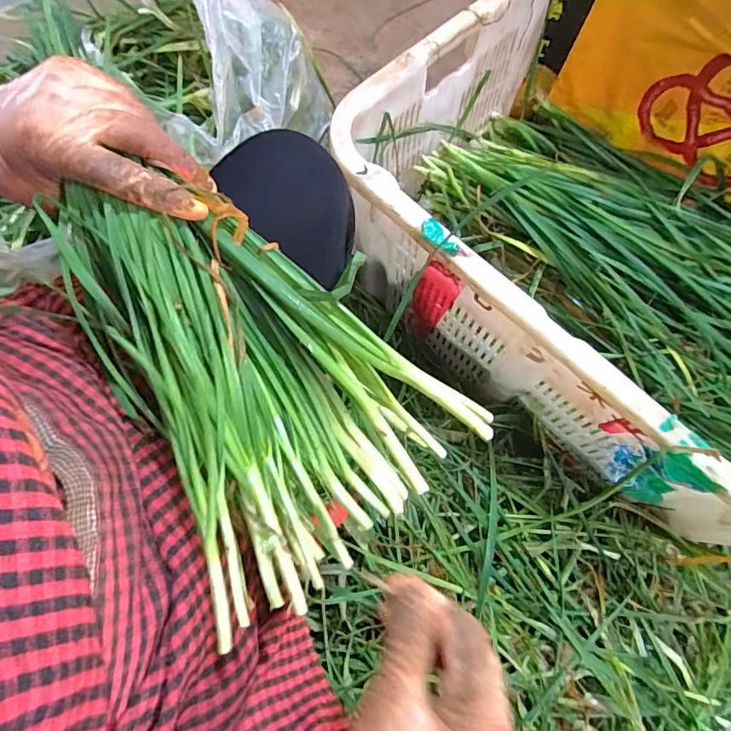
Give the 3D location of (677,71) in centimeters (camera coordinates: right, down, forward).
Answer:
(41.1, -38.7, 63.4)

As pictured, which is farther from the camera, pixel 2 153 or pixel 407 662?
pixel 2 153

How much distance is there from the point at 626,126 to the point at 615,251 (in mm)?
253

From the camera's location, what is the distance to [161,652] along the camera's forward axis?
0.263 metres

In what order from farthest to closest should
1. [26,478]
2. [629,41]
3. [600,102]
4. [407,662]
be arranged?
1. [600,102]
2. [629,41]
3. [407,662]
4. [26,478]

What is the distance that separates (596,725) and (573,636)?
0.312 ft

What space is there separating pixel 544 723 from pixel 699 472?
0.332 meters

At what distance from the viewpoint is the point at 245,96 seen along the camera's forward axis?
51.7cm

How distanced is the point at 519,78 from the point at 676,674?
86.4cm

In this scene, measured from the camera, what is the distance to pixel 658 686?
559 mm

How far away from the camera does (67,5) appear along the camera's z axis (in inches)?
23.69

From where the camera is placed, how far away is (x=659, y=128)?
707 millimetres

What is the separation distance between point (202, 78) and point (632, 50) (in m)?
0.574

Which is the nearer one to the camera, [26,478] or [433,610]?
[26,478]

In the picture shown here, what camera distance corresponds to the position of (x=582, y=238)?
637 millimetres

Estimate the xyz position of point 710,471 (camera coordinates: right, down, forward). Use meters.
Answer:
(0.293, 0.090, 0.409)

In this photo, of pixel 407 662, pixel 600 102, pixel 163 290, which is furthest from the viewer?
pixel 600 102

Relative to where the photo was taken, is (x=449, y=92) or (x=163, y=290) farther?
(x=449, y=92)

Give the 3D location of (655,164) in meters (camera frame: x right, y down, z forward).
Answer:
(0.443, -0.307, 0.735)

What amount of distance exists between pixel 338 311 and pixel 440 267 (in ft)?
0.944

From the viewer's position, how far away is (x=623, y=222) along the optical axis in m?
0.658

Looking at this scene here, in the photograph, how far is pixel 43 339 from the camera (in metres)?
0.336

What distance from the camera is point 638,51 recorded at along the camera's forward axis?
65.2 cm
